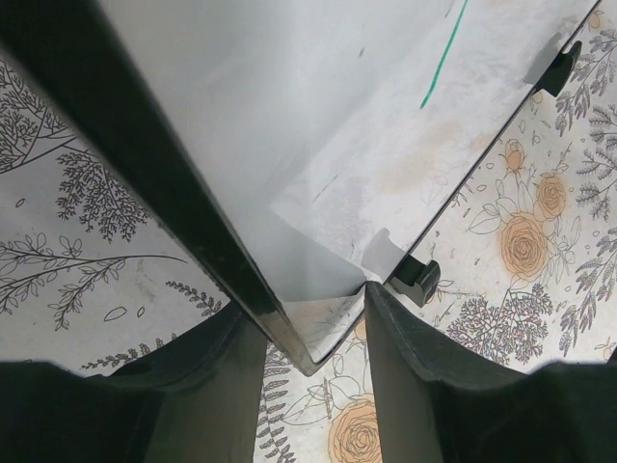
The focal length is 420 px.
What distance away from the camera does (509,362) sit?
0.772 ft

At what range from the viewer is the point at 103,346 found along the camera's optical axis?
0.162 meters

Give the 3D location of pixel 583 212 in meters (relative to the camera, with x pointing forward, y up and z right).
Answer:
(0.268, 0.013, 0.184)

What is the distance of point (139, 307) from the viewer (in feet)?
0.548

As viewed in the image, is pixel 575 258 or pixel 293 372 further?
pixel 575 258

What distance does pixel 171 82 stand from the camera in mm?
38

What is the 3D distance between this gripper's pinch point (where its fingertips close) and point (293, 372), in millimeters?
60

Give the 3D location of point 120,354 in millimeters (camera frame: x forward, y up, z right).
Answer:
(164, -48, -73)

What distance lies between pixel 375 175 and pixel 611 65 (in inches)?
12.09

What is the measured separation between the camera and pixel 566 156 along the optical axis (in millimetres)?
266

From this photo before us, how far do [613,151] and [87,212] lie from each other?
33.0 centimetres

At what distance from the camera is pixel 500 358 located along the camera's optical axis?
0.233m

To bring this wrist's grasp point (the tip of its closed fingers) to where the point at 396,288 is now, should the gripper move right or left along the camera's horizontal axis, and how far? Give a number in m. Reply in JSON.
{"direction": "right", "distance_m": 0.040}

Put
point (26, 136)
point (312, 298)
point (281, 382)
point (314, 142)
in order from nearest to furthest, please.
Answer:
1. point (314, 142)
2. point (312, 298)
3. point (26, 136)
4. point (281, 382)

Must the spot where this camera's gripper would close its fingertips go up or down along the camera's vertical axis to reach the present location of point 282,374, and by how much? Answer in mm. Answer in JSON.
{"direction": "down", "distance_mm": 44}

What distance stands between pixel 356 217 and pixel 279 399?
12.2cm

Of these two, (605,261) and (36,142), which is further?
(605,261)

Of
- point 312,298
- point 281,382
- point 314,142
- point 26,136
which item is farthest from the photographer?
point 281,382

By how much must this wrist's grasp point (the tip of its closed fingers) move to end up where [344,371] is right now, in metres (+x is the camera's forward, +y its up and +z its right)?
(0.049, -0.047, 0.014)

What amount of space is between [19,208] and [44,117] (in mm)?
36

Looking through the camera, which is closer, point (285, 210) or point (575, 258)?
point (285, 210)

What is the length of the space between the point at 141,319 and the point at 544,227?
234 millimetres

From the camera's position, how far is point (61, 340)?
0.515 ft

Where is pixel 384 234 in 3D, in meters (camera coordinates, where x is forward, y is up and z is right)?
(0.125, -0.001, 0.023)

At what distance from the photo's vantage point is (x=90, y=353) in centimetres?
16.0

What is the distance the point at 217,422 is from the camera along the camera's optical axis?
74mm

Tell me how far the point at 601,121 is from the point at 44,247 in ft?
1.113
